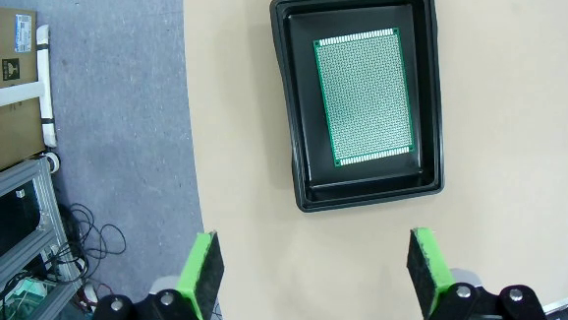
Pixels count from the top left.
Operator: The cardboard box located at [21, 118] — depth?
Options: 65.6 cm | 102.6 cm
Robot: 102.6 cm
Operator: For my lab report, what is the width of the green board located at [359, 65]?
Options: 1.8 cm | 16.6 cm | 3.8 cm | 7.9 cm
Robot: 7.9 cm
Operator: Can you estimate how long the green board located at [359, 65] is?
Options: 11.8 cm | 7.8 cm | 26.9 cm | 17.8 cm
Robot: 11.8 cm
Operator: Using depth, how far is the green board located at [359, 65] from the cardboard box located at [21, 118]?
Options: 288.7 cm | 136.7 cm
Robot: 136.7 cm
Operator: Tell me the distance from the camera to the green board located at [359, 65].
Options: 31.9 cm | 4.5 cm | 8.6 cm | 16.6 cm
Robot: 31.9 cm
